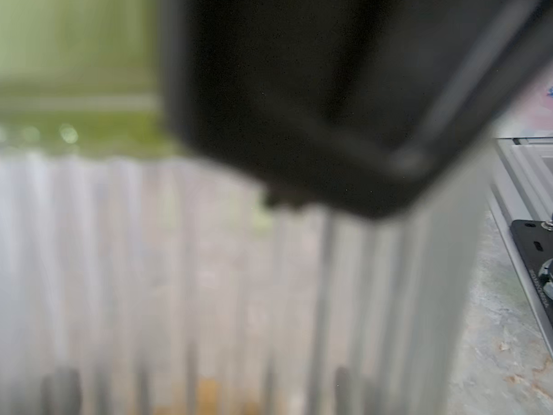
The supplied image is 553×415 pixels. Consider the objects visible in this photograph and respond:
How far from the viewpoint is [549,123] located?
60.5cm

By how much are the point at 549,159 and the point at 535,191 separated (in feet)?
0.29

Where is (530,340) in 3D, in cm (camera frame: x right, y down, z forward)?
(24.5, 12.2, 37.2)

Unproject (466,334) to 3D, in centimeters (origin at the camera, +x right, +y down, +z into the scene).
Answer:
(19.2, 12.3, 37.6)

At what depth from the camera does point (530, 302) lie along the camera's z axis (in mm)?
401

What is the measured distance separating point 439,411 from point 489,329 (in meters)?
0.10

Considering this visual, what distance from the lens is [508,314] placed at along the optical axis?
1.284ft

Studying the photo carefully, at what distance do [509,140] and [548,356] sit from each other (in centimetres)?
38.3

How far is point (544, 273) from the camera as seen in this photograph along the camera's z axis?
413 millimetres

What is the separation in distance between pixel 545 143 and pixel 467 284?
1.058 ft

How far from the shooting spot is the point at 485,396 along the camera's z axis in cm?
33.3

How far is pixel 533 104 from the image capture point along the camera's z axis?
1.950ft

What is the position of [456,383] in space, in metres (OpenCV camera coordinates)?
(0.165, 0.156, 0.340)

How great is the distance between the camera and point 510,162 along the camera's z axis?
0.58 metres

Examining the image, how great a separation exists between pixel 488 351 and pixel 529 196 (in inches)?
10.27

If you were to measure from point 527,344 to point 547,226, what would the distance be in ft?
0.55

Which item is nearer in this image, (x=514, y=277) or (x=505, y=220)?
(x=514, y=277)

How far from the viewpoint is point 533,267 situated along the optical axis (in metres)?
0.42

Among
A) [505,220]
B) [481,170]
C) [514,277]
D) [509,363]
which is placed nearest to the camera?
[509,363]

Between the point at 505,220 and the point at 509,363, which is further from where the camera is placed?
the point at 505,220

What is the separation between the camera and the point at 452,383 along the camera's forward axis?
1.117 ft

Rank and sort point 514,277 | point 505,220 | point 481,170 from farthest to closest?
point 481,170
point 505,220
point 514,277
